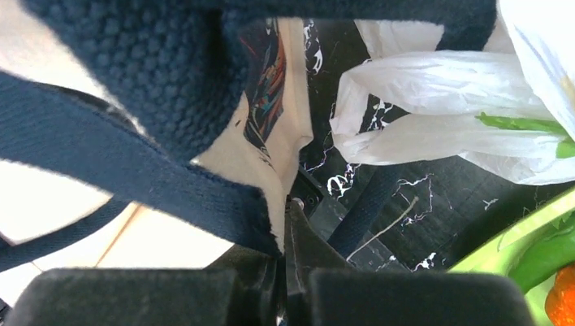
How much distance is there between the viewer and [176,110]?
66mm

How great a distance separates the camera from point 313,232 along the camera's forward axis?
0.104 meters

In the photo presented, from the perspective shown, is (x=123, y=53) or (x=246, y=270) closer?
(x=123, y=53)

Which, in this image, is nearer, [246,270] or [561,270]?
[246,270]

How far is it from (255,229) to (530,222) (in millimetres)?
216

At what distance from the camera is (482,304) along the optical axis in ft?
0.103

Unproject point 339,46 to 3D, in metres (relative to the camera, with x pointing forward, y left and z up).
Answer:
(0.368, -0.055, 0.122)

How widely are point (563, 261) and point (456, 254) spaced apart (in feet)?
0.345

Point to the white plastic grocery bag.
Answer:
(446, 117)

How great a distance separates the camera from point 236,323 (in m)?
0.041

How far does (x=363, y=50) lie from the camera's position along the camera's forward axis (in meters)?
0.352

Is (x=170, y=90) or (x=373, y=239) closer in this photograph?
(x=170, y=90)

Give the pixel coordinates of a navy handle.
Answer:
[105,158]

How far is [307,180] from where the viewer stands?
475 mm

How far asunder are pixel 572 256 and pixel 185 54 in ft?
1.042

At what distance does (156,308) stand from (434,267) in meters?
0.410

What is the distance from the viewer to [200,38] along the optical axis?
0.062 m

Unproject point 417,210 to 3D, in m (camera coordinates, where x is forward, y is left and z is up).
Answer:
(0.377, -0.139, -0.051)

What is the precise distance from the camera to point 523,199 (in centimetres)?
30.3
